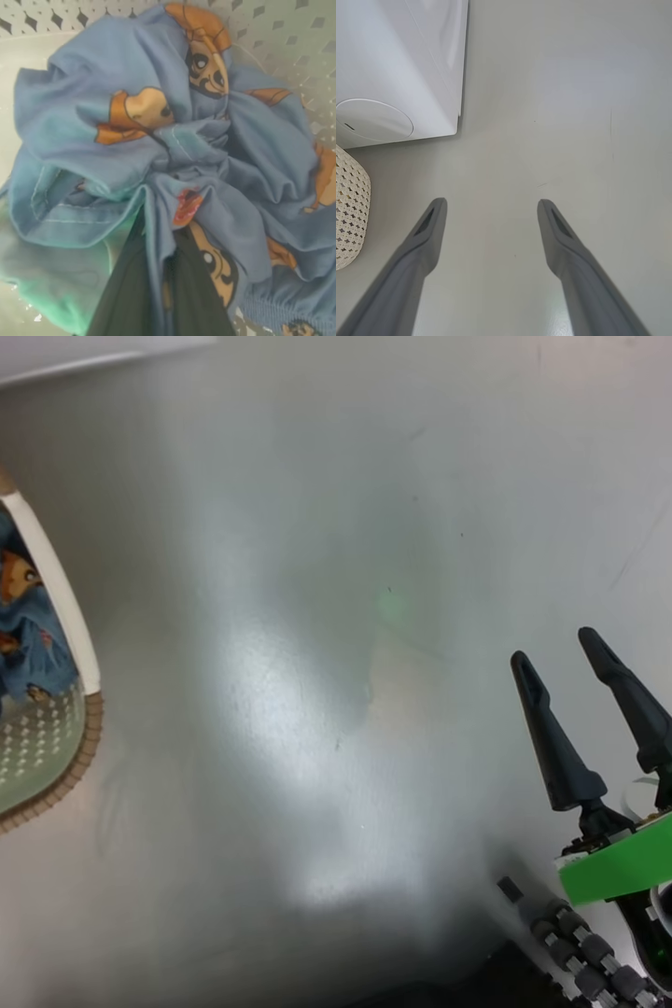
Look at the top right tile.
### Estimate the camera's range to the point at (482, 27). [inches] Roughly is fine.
19 inches

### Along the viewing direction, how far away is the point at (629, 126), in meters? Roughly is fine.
0.34 meters

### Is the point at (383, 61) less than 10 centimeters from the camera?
No

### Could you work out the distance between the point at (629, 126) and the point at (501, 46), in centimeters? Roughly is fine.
28 centimeters

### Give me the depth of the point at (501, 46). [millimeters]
442 millimeters

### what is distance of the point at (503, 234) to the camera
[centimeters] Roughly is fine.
31 centimeters

